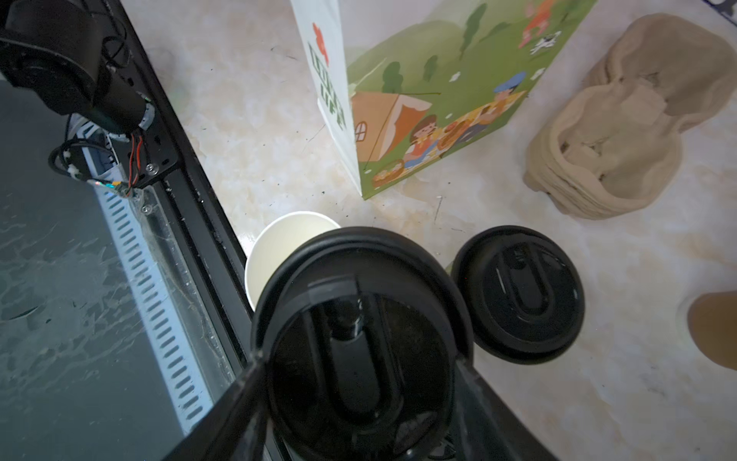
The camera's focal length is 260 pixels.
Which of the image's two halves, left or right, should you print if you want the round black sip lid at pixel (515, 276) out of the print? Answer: left
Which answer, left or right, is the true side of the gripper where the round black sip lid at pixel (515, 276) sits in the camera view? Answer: right
